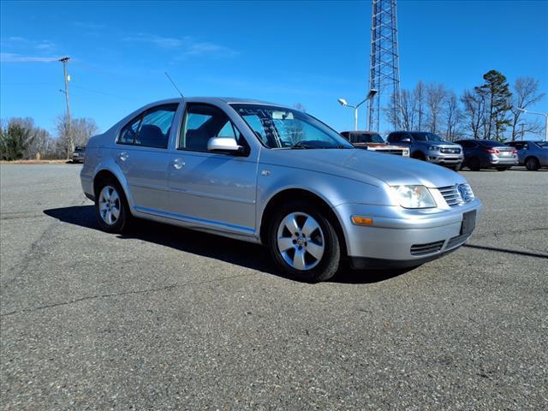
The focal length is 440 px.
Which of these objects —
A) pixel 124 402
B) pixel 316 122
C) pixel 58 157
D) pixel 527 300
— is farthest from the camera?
pixel 58 157

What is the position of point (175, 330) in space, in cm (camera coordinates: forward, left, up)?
(286, 64, -81)

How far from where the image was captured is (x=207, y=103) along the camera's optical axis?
476 cm

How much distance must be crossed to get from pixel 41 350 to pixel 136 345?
560 mm

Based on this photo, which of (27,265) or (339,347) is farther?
(27,265)

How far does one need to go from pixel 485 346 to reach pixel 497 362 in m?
0.19

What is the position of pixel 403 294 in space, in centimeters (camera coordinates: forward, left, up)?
(346, -101, -69)

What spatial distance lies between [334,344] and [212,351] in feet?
2.37

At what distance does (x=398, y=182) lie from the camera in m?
3.41

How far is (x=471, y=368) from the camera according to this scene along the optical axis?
2.36 meters

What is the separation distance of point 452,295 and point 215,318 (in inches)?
71.9

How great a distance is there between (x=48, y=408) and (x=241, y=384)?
0.91 m

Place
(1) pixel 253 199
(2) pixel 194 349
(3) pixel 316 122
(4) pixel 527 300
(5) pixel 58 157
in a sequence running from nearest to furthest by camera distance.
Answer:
1. (2) pixel 194 349
2. (4) pixel 527 300
3. (1) pixel 253 199
4. (3) pixel 316 122
5. (5) pixel 58 157

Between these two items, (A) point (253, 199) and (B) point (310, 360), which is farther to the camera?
(A) point (253, 199)

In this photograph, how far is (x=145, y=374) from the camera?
7.71 ft

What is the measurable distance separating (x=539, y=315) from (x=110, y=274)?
11.4ft

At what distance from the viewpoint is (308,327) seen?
288 cm

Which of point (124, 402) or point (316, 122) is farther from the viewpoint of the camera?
point (316, 122)

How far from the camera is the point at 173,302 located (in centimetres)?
335

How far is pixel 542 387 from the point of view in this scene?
2.17m

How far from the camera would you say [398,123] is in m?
66.7

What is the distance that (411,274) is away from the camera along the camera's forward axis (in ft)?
12.9

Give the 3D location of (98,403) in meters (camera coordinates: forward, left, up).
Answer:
(2.11, 0.83, -0.94)
